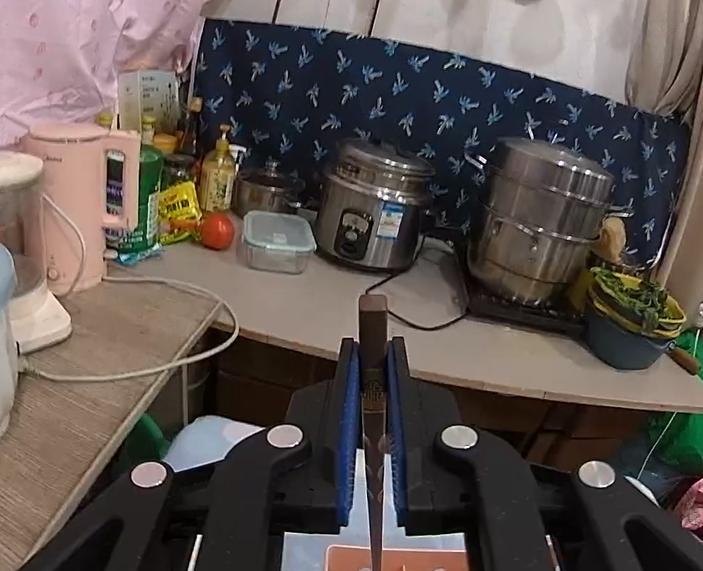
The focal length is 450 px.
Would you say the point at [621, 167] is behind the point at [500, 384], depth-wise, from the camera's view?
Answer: Yes
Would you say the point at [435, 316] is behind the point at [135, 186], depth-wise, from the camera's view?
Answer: Yes
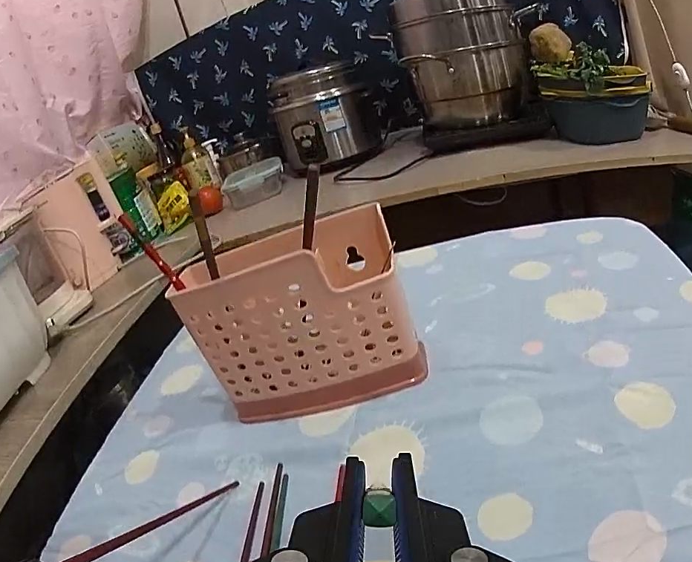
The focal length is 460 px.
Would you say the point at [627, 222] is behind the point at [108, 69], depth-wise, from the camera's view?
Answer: No
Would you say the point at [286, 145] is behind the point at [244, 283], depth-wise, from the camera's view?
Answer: Yes
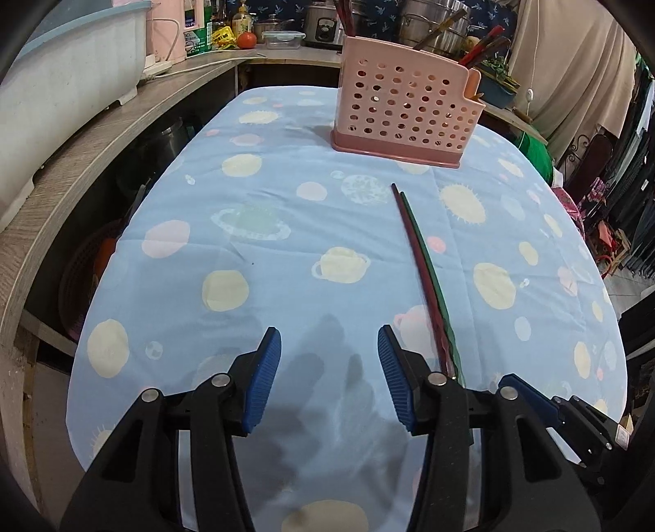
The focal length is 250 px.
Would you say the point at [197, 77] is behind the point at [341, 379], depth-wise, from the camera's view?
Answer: Yes
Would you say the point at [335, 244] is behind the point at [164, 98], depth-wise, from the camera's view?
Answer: No
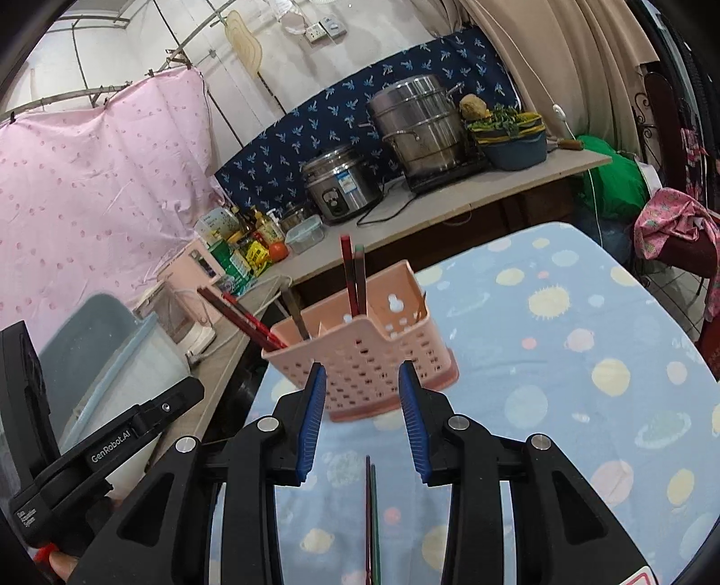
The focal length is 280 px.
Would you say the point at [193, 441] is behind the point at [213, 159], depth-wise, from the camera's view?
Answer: No
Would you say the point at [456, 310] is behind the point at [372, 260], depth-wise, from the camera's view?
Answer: No
